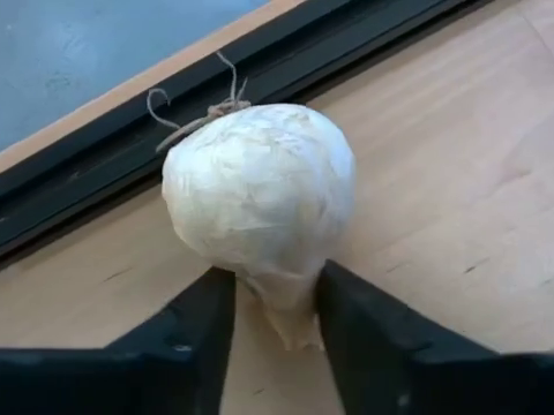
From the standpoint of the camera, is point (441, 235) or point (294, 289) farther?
point (441, 235)

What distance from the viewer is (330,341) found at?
9.4 cm

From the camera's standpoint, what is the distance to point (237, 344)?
11.6 cm

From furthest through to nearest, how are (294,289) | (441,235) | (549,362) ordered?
(441,235) > (294,289) > (549,362)

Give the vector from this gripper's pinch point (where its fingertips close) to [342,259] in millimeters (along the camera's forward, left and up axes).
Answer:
(9, -20, 4)

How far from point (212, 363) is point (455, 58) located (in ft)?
0.38

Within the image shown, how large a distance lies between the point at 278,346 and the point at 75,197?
8.1 cm

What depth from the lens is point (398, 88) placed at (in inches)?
4.82

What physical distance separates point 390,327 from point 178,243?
0.08 meters

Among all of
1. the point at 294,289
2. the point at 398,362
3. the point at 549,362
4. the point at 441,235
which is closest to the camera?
the point at 549,362

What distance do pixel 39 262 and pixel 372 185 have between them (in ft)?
0.38

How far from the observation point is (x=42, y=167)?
115 millimetres

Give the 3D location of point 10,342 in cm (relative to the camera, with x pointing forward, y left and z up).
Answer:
(12.3, 9.4, -4.8)

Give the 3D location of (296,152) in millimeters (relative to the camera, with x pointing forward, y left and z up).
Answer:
(78, -4, 11)

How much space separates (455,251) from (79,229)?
12.3cm

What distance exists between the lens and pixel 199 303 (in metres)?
0.07

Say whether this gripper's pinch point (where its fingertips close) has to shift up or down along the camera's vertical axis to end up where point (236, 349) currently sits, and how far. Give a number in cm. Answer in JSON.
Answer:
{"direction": "down", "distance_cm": 2.5}

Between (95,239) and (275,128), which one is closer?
(275,128)

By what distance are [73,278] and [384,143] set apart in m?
0.11

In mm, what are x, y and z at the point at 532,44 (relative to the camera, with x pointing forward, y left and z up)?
(122, -78, 50)

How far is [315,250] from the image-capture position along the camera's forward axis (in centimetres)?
8.5

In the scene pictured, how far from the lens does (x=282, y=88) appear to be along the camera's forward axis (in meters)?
0.12

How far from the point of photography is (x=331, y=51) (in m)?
0.12

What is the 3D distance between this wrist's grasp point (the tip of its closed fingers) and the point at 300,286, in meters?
0.02

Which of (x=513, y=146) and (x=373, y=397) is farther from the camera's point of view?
(x=513, y=146)

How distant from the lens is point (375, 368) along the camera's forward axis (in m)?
0.07

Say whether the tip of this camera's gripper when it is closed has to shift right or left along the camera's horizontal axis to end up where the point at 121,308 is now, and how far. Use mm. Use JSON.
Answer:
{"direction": "left", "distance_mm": 53}
